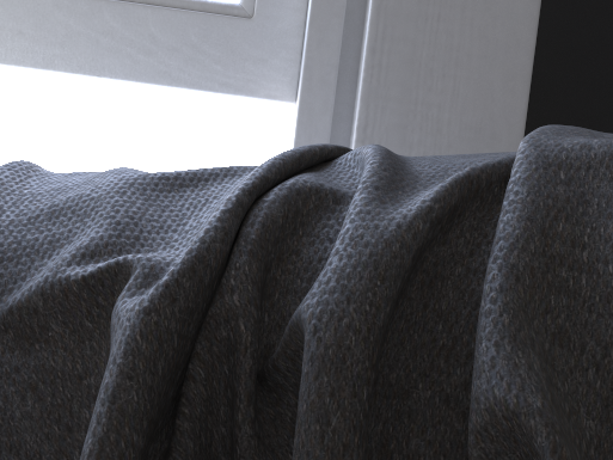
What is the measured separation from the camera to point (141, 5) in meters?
1.18

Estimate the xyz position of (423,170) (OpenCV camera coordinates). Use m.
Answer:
(0.07, -0.03, 0.62)

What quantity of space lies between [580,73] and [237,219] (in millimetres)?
817

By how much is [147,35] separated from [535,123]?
46cm

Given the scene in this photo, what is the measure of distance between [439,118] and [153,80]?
1.04 feet

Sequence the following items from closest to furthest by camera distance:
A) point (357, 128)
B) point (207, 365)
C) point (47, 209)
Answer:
point (207, 365)
point (47, 209)
point (357, 128)

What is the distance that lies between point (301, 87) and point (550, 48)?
326 millimetres

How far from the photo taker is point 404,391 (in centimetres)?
49

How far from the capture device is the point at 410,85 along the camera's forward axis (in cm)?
111

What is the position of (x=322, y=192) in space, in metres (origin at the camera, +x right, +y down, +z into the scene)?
(0.01, -0.02, 0.59)

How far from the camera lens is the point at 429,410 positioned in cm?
48

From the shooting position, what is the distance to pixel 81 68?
1173 mm

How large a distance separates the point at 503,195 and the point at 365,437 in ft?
0.57

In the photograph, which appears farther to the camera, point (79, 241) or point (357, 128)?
point (357, 128)

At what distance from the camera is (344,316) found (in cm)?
47

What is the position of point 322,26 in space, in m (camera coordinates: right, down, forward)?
(0.02, -0.22, 1.13)

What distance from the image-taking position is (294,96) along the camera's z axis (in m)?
1.19

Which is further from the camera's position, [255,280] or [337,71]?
[337,71]

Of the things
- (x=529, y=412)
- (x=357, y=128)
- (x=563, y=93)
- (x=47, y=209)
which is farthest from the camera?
(x=563, y=93)

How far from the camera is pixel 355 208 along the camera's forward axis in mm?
535

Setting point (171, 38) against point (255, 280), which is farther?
point (171, 38)

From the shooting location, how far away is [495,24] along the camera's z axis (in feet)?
3.66

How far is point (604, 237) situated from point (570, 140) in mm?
81
